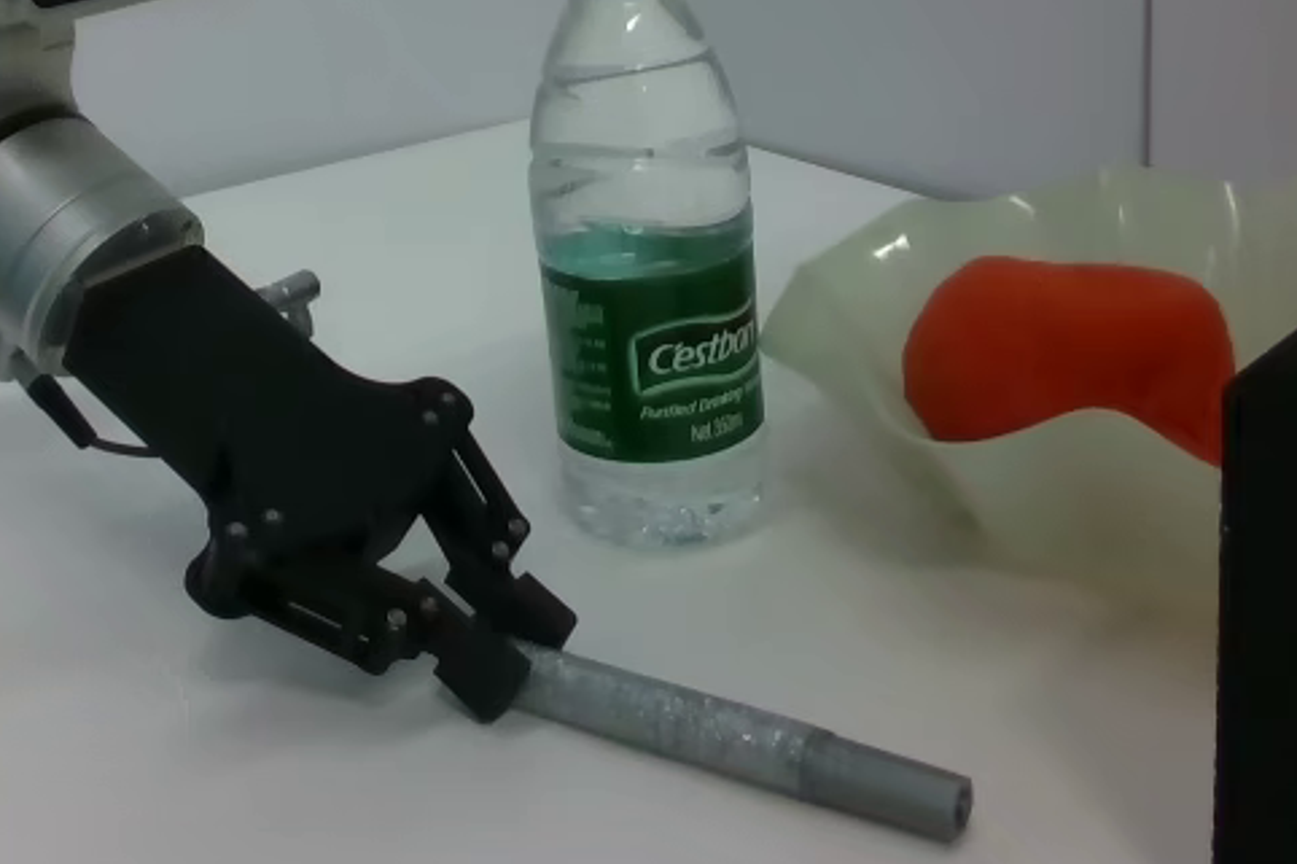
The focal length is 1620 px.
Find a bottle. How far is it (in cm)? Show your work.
Position in the image: (641, 189)
Edge pixels: (537, 228), (748, 207)
Apparent size = √((748 - 537)² + (228 - 207)²) = 212 px
Physical size ≈ 5.7 cm
Depth = focal length · physical size / apparent size = 1620 · 5.7 / 212 = 43.6 cm
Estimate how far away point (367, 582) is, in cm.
37.0
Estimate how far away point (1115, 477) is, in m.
0.370
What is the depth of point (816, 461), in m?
0.495
